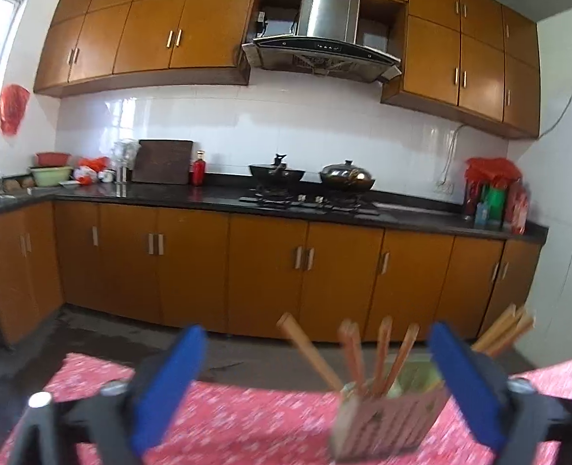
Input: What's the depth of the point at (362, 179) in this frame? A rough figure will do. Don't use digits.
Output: One hundred fifty-nine centimetres
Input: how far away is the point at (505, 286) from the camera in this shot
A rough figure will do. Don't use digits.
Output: One hundred fifty-one centimetres
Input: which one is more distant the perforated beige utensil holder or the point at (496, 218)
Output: The point at (496, 218)
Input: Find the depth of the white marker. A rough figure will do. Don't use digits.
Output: No white marker in this image
